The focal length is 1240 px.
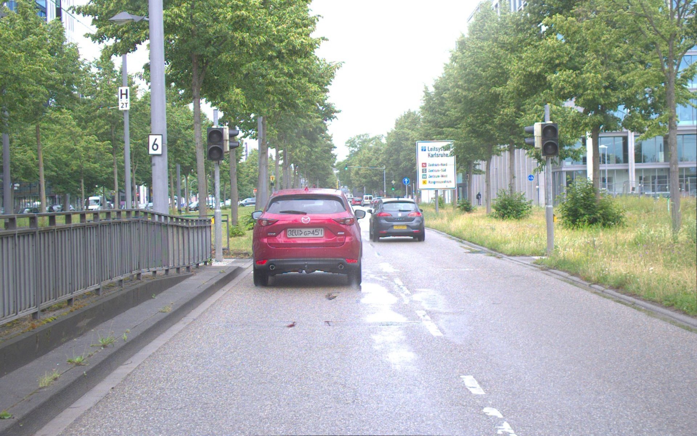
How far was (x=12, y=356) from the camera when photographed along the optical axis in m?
9.27

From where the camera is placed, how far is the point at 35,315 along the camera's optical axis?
10.6 m

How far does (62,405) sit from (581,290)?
12366 millimetres

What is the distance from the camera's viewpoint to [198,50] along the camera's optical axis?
31321mm

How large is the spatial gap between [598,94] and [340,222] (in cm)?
2030

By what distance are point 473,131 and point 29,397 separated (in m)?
62.4

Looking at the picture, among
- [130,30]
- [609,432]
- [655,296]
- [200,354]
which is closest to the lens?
[609,432]

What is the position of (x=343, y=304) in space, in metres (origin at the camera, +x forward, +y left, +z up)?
(17.38, 0.03, -1.26)

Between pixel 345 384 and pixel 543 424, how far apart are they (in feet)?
6.79

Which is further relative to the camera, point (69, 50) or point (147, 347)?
point (69, 50)

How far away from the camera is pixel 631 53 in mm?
39399

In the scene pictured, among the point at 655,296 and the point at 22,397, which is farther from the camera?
the point at 655,296

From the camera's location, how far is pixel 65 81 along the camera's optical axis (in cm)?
5905

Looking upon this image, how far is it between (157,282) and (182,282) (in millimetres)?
2351

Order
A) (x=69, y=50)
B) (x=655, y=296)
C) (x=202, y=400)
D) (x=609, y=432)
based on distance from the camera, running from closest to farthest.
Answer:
(x=609, y=432) < (x=202, y=400) < (x=655, y=296) < (x=69, y=50)

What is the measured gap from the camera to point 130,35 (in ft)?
98.0

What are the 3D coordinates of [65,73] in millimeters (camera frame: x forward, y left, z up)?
(52320, 11797, 5859)

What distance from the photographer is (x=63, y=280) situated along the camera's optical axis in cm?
1175

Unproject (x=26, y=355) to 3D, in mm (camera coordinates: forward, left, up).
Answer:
(9687, 2491, -1095)

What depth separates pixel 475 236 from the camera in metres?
41.8

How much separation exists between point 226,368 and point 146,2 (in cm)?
1982

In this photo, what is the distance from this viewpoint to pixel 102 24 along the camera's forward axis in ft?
105

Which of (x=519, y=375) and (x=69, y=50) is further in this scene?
(x=69, y=50)
